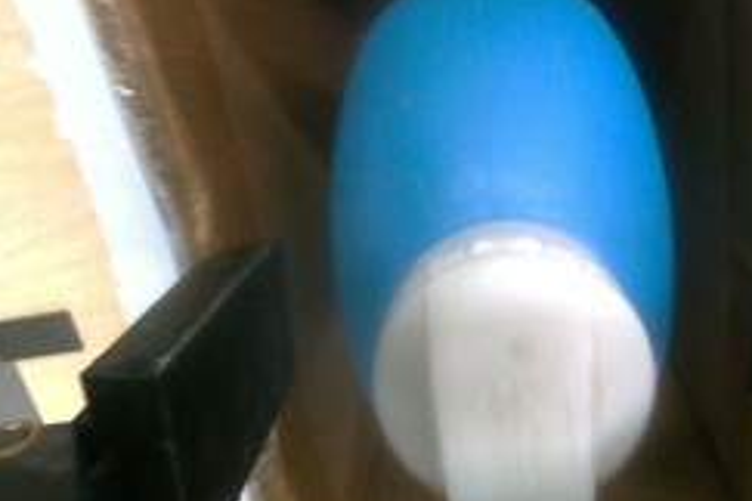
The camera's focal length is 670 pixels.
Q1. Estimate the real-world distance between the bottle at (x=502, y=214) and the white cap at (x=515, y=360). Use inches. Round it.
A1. approx. 1 inch

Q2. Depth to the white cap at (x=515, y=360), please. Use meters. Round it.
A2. approx. 0.07 meters

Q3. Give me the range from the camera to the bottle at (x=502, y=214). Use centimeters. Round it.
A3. approx. 9 centimeters

